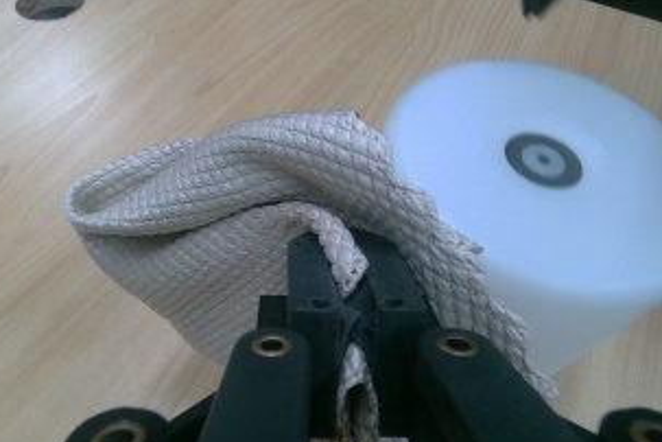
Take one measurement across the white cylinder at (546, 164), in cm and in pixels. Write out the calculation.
Actual span ≈ 7.8 cm
Edges: (473, 61), (648, 307)
Span in the image = √((648 - 473)² + (307 - 61)²) = 302 px
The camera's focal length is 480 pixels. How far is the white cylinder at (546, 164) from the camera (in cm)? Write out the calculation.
Distance from the camera = focal length · actual span / span in the image = 480 · 7.8 / 302 = 12.4 cm
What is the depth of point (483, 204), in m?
0.112
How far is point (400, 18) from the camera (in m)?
0.367
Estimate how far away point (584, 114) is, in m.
0.128
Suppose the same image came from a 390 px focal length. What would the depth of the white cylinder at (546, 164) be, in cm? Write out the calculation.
Distance from the camera = focal length · actual span / span in the image = 390 · 7.8 / 302 = 10.1 cm
